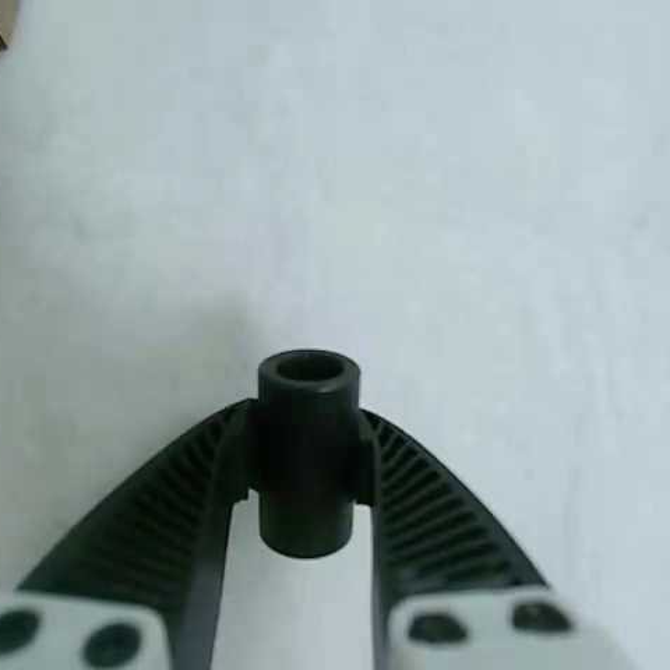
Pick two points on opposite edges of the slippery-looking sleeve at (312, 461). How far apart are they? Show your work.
True size: about 4.0 cm
Edges: (312, 351), (312, 557)
Size in the image = 557 - 351 = 206 px
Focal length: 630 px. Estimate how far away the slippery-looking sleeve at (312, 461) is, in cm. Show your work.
Depth = focal length * true size / size in the image = 630 * 4.0 / 206 = 12.2 cm
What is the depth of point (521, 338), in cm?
15.6
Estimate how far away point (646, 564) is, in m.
0.151
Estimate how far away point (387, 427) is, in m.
0.121
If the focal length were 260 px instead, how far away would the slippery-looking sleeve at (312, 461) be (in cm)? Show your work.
Depth = focal length * true size / size in the image = 260 * 4.0 / 206 = 5.0 cm
